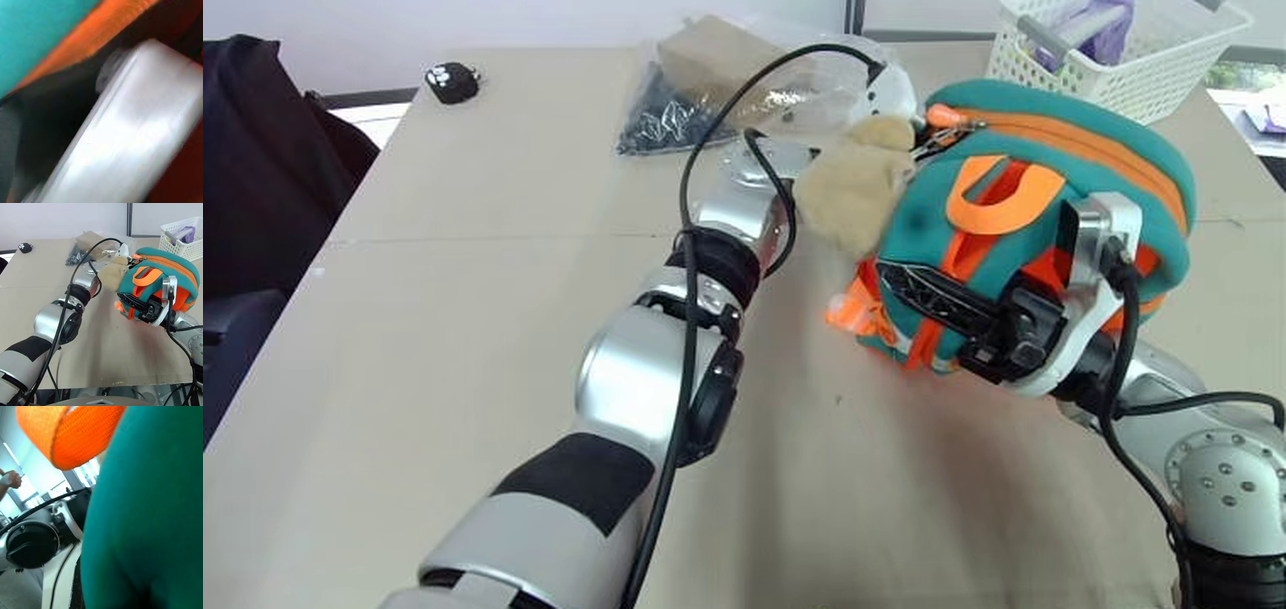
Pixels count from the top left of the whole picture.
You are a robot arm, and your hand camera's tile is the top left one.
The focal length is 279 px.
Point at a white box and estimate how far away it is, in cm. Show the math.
Location: (133, 144)
Edges: (74, 138), (150, 190)
Size in the image = √((150 − 74)² + (190 − 138)²) = 92 px
True size ≈ 2.9 cm
Depth = focal length × true size ÷ size in the image = 279 × 2.9 ÷ 92 = 8.8 cm
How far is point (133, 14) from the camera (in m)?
0.078
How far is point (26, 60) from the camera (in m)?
0.076
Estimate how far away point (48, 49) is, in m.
0.077
